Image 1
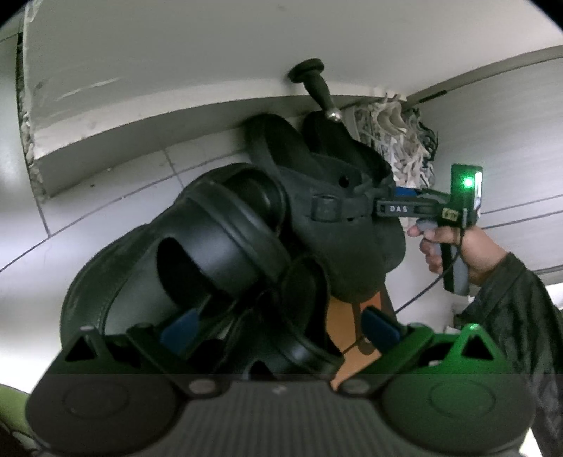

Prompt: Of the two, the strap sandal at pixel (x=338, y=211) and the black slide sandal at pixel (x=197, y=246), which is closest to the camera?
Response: The black slide sandal

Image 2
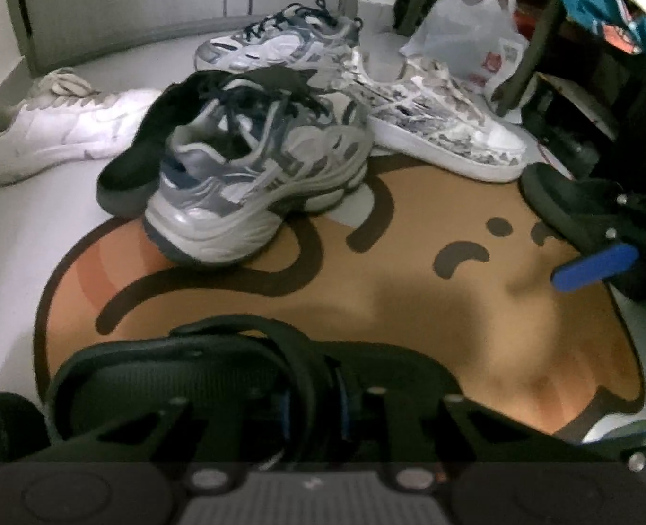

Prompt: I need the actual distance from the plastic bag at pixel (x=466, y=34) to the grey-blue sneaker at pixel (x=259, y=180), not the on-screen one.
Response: 0.525m

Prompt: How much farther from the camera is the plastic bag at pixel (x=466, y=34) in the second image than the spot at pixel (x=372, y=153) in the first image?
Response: 0.118m

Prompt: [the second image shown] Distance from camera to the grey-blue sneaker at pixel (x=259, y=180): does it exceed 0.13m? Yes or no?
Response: Yes

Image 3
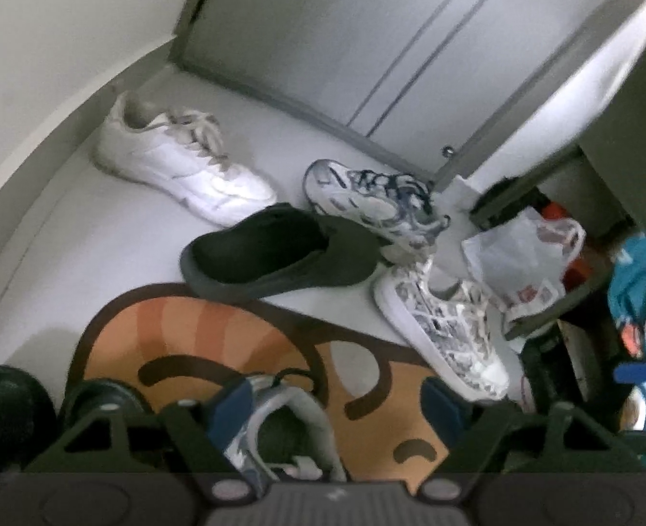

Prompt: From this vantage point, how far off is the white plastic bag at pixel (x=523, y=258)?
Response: 0.651m

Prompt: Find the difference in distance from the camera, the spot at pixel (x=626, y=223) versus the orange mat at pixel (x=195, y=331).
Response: 0.489m

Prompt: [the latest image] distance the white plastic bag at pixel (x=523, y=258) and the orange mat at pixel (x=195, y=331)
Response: 0.623m

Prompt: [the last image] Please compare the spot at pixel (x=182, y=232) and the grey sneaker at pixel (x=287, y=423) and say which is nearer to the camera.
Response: The grey sneaker at pixel (x=287, y=423)

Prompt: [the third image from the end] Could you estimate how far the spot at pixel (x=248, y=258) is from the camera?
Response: 0.174m

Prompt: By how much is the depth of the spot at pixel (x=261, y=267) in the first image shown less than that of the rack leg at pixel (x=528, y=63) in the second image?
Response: 0.278m

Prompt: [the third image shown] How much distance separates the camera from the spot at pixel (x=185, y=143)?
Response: 0.391m

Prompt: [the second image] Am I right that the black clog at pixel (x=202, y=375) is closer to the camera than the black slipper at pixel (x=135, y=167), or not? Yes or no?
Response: Yes

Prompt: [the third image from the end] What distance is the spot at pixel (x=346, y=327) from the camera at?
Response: 0.388m

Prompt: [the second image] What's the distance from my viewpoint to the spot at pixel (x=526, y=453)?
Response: 0.059m

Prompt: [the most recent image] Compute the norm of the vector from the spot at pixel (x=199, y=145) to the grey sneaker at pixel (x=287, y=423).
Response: 0.325m

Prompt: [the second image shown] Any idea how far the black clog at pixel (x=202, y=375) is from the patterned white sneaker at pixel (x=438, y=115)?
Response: 0.365m

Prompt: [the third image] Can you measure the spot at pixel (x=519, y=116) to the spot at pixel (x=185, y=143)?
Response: 0.716m

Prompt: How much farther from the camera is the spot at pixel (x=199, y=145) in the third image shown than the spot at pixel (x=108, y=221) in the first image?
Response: 0.201m

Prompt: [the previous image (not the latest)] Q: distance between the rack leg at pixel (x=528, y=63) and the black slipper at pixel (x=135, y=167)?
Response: 0.610m

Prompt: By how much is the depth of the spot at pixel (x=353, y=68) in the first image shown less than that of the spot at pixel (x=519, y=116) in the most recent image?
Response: 0.409m

